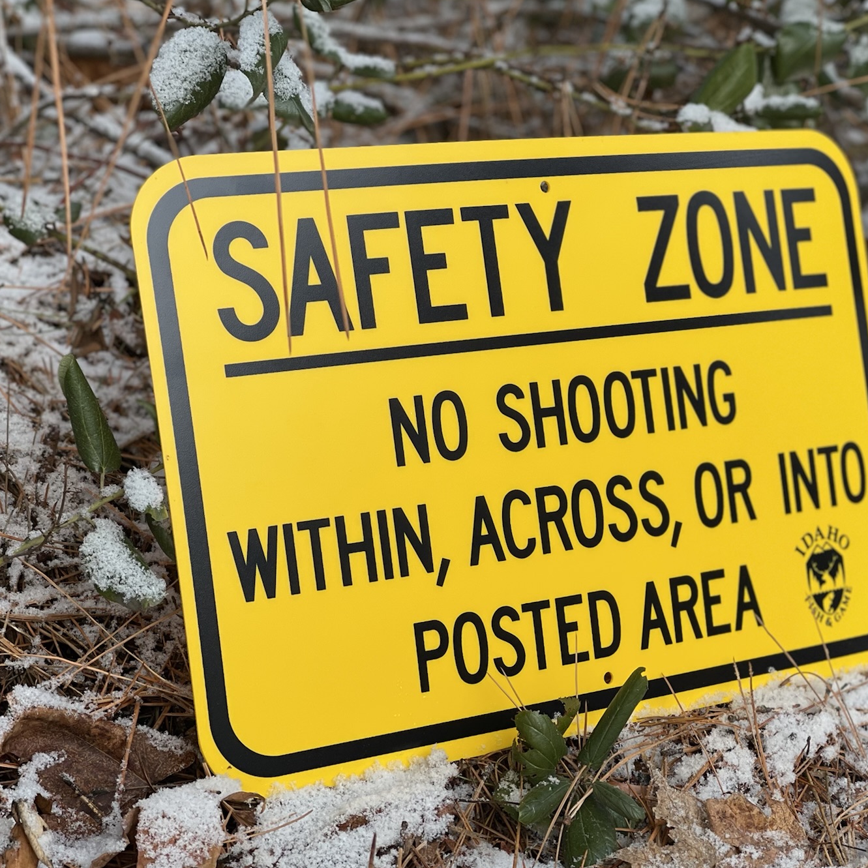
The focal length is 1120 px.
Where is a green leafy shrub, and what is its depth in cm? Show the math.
Position in the image: (577, 776)
Endpoints: (569, 867), (577, 701)
Size in the image = √((577 - 569)² + (867 - 701)²) = 166 px
True size ≈ 9.1 cm
Depth = focal length · true size / size in the image = 1120 · 9.1 / 166 = 61.4 cm
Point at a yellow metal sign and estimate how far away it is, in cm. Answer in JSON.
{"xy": [512, 432], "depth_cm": 67.5}
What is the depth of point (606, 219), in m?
0.705
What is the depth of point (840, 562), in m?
0.745
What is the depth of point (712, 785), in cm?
64.8
